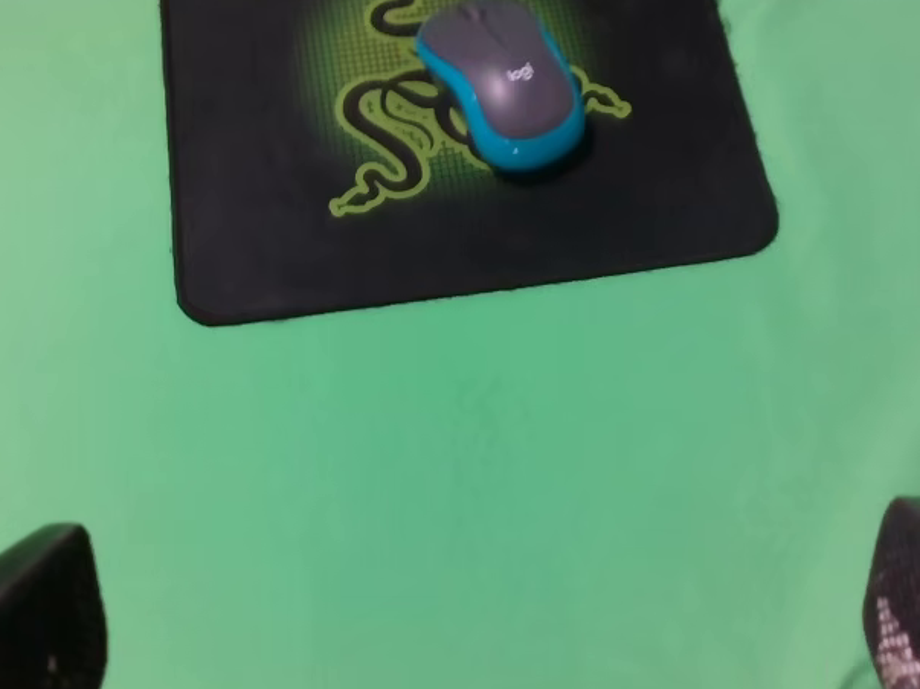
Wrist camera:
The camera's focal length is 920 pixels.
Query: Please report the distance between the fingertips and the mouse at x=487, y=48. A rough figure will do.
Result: 0.33 metres.
